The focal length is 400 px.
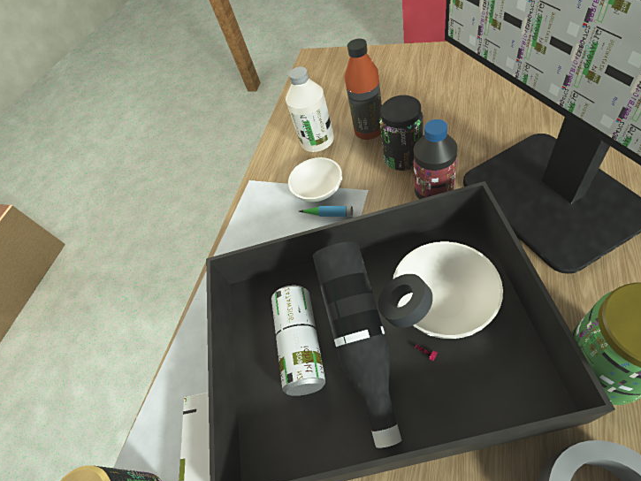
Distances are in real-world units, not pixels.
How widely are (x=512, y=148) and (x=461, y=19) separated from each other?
212 millimetres

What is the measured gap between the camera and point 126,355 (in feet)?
4.584

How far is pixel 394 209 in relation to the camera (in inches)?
21.56

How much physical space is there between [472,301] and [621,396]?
0.181 metres

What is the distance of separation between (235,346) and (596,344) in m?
0.429

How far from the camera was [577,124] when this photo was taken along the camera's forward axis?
478mm

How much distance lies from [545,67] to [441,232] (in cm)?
24.3

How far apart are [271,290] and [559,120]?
55.2cm

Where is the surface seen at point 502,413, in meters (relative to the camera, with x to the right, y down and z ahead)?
(0.206, 0.196, 0.447)

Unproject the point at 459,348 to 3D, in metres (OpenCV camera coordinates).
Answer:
(0.174, 0.136, 0.496)

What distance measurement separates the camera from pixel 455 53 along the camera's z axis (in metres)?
0.824

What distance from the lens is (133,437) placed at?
1.728 feet

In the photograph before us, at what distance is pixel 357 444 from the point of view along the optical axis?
1.515 feet

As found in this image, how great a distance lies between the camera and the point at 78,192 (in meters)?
1.954

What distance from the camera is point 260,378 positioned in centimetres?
53.0

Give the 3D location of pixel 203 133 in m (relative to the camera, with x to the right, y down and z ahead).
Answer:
(-0.574, -0.523, 1.998)

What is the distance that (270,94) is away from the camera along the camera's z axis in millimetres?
2062

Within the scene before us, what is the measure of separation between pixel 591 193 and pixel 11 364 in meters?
1.845
